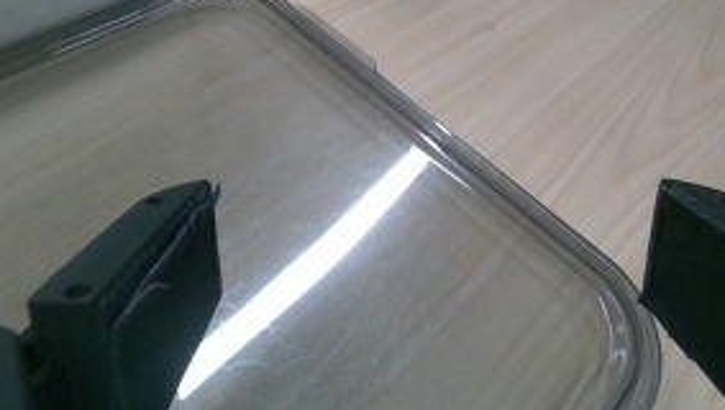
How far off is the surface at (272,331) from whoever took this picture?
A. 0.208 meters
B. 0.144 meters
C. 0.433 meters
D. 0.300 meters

B

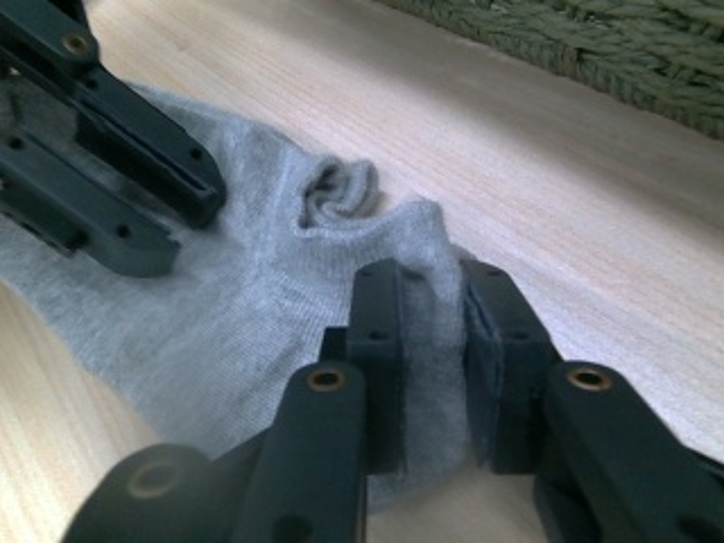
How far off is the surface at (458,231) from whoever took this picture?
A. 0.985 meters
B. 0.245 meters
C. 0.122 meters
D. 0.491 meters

C

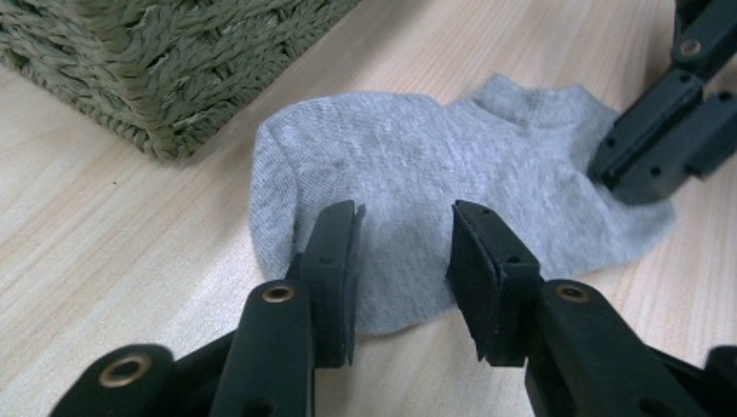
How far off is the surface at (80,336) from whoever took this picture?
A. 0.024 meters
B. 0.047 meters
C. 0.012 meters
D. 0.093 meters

D

